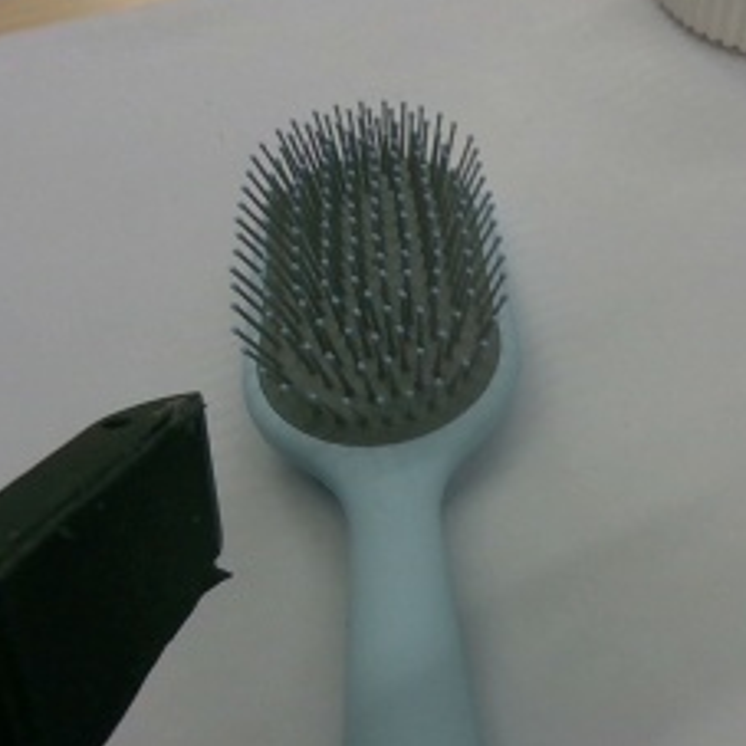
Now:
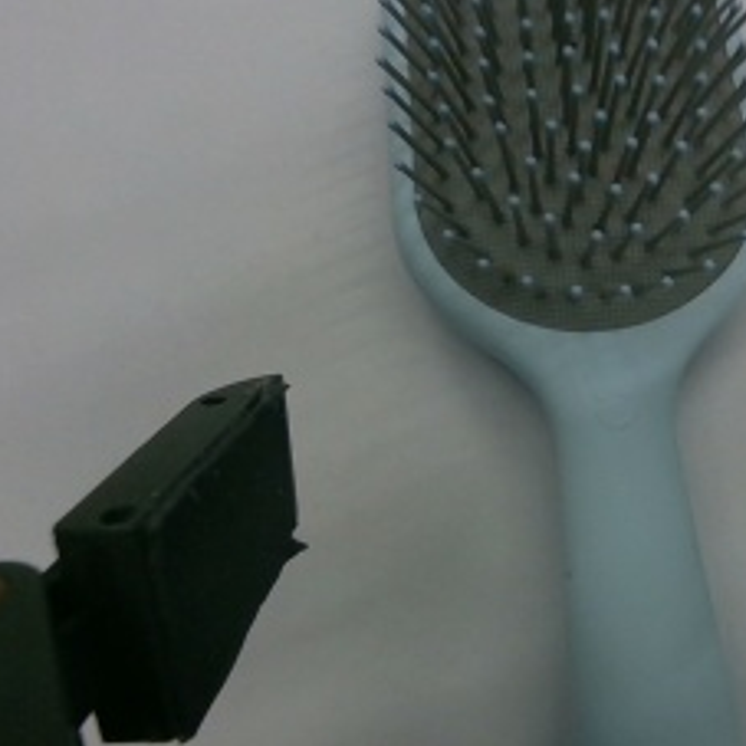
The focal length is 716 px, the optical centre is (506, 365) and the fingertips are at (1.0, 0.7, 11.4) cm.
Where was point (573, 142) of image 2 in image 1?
[353, 311]
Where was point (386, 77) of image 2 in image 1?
[235, 294]
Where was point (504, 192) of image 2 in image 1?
[316, 351]
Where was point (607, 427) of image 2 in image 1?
[386, 517]
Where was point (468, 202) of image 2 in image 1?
[292, 362]
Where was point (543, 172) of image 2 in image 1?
[338, 333]
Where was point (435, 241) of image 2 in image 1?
[269, 391]
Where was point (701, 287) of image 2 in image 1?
[459, 411]
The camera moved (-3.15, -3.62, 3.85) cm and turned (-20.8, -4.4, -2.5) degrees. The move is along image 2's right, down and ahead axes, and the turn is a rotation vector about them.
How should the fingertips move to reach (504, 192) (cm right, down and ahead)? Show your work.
Match in image 1: (316, 351)
Lens distortion: small
With the camera's turn undone = (316, 351) rotated by (20.8, 4.4, 2.5) degrees = (369, 72)
Parallax in x = 369 − 504 = -135 px
Pixels from centre = 369 − 506 = -137 px
Depth = (focal length × move right − pixels from centre × move ahead) / parallax = (716 × (-3.15) − (-137) × 3.85) / (-135) = (-2255.4 − (-527.45)) / (-135) = -1727.95 / (-135) = 12.8 cm
Right of the camera = (x − centre x) × depth / focal length = (504 − 506) × 12.8 / 716 = 0.0 cm
Down from the camera = (y − centre y) × depth / focal length = (192 − 365) × 12.8 / 716 = -3.1 cm
Offset = (right, down, depth) − fingertips = (0.0, -3.1, 12.8) − (1.0, 0.7, 11.4) = (-1.0, -3.8, 1.4) cm
Is that point where the fingertips would close? no
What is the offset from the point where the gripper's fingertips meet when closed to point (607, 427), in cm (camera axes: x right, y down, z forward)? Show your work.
Match in image 1: (386, 517)
Lens distortion: small
With the camera's turn undone = (386, 517) rotated by (20.8, 4.4, 2.5) degrees = (443, 250)
Parallax in y = 250 − 427 = -177 px
Pixels from centre = 250 − 365 = -115 px
Depth = (focal length × move down − pixels from centre × move ahead) / parallax = (716 × (-3.62) − (-115) × 3.85) / (-177) = (-2591.92 − (-442.75)) / (-177) = -2149.17 / (-177) = 12.1 cm
Right of the camera = (x − centre x) × depth / focal length = (607 − 506) × 12.1 / 716 = 1.7 cm
Down from the camera = (y − centre y) × depth / focal length = (427 − 365) × 12.1 / 716 = 1.0 cm
Offset = (right, down, depth) − fingertips = (1.7, 1.0, 12.1) − (1.0, 0.7, 11.4) = (0.7, 0.3, 0.7) cm
Is that point where the fingertips would close? maybe
